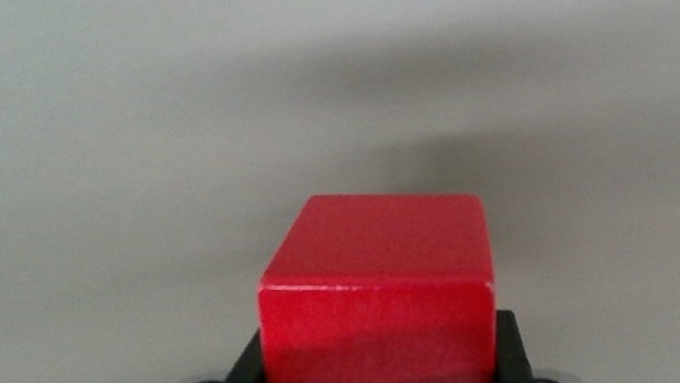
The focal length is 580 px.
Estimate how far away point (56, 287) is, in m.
0.309
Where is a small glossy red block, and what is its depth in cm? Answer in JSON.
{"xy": [376, 295], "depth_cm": 11.8}
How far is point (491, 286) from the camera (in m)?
0.120
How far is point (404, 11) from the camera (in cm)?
27.3
